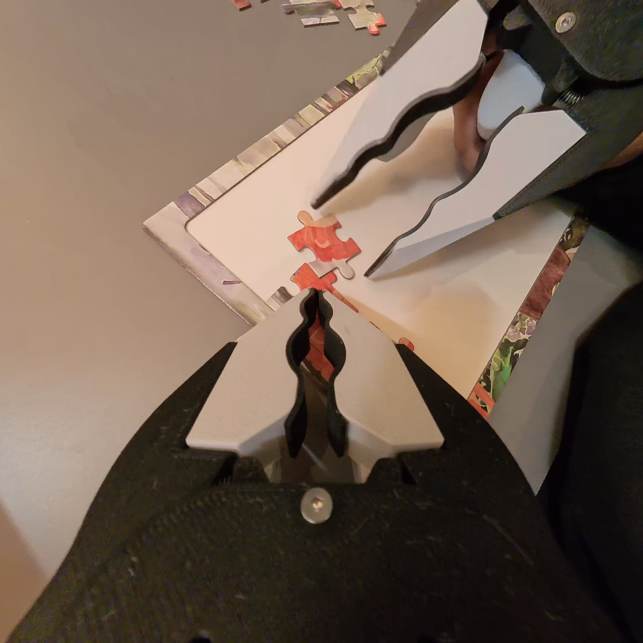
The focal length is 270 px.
Prompt: Between the surface at [303, 182] and the surface at [500, 152], which is nearer the lens?
Response: The surface at [500, 152]

Prompt: please estimate depth for the surface at [612, 39]
Roughly is fine.
Response: 9 centimetres

Prompt: Tell me how far into the scene the surface at [545, 410] sits, measured from the camera. Roughly is fine.
Response: 17 centimetres

Prompt: From the camera, how far is the surface at [191, 536]? Roughly is fine.
Response: 5 centimetres

Prompt: camera to the surface at [311, 425] distance pls
Roughly is fine.
Response: 14 centimetres

